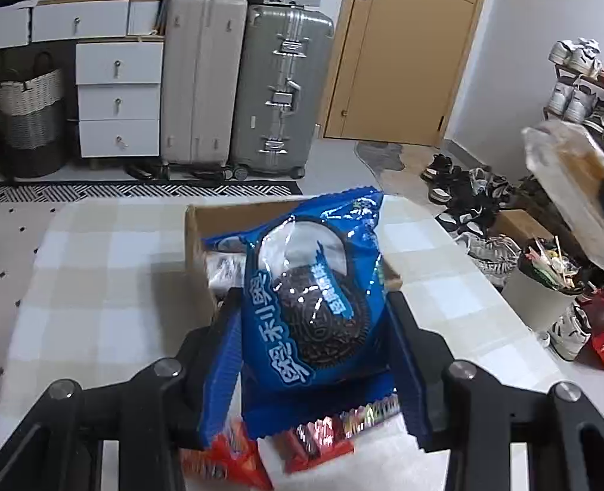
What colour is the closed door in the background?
Light brown

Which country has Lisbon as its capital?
Lisbon is the capital of Portugal.

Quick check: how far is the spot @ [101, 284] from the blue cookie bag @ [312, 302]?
51 centimetres

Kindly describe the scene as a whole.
In the foreground, a black and blue gripper holds a snack packet in front of an open cardboard box, with other wrapped snacks lying on the checked tablecloth. Behind the table stand two upright suitcases and a white set of drawers, near a closed door. On the right, many shoes are gathered on the floor and on a rack.

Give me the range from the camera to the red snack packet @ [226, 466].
29 centimetres

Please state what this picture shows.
The picture shows a gripper holding a packet of sandwich cookies above a table covered with a checked cloth.

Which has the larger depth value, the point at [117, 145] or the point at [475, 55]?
the point at [475, 55]

